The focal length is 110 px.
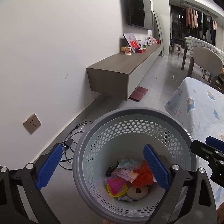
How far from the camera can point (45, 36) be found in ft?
1.145

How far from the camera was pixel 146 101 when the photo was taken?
100.2 centimetres

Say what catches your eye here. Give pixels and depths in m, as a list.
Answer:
- orange bag [143, 176]: 0.273 m
- bin [130, 120]: 0.284 m
- pink-and-yellow toy [117, 187]: 0.312 m
- wall socket [32, 122]: 0.440 m

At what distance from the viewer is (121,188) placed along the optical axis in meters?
0.317

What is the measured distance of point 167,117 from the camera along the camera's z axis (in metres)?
0.238

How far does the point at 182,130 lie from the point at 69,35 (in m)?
0.694

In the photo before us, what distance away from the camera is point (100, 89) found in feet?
2.520

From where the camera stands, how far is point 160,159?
8.1 cm

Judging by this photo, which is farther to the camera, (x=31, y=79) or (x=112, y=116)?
(x=31, y=79)

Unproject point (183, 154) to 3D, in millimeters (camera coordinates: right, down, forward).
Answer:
(176, 100, 197)

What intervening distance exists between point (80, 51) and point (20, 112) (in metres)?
0.514

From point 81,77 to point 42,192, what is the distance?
0.825 m

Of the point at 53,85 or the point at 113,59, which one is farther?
the point at 113,59

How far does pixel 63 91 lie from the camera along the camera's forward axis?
592 mm

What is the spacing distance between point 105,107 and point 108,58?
17.44 inches

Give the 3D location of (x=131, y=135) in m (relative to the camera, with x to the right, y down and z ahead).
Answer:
(0.061, 0.072, 0.317)

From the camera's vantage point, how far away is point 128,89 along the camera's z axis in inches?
27.09

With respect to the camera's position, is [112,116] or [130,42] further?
[130,42]
